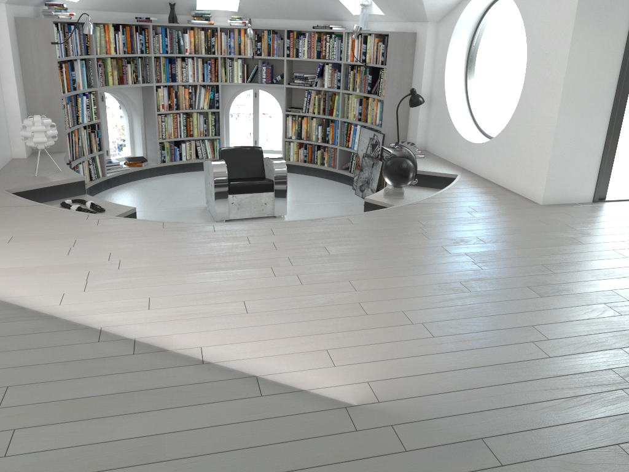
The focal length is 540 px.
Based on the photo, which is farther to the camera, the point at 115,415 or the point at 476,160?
the point at 476,160

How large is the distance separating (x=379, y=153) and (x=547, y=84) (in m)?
2.58

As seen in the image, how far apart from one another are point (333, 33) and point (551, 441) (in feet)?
21.4

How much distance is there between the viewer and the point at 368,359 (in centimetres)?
236

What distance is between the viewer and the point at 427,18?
6094 mm

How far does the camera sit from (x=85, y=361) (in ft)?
7.45

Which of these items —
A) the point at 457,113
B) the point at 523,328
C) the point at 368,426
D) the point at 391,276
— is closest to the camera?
the point at 368,426

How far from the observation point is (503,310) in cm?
282

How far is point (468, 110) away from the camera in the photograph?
6.16 metres

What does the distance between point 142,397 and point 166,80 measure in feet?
20.3

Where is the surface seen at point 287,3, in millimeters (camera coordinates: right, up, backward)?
(-366, 2960, -7457)

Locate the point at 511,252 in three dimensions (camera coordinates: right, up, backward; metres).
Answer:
(1.30, -0.22, -3.59)

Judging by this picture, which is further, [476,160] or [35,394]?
[476,160]

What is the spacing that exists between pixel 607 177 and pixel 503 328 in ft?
9.31

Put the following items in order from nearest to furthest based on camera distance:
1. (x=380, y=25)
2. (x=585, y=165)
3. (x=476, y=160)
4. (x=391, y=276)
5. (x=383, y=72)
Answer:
(x=391, y=276) → (x=585, y=165) → (x=476, y=160) → (x=383, y=72) → (x=380, y=25)

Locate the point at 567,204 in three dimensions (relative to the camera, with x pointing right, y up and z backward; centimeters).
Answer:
(218, 13, -469)

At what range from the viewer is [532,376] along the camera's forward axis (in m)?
2.28

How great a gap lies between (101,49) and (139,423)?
5.84 metres

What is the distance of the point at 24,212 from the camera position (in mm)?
3990

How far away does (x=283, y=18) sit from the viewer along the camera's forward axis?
782 cm

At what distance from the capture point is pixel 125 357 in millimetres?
2308

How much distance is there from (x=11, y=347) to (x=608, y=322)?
2814mm
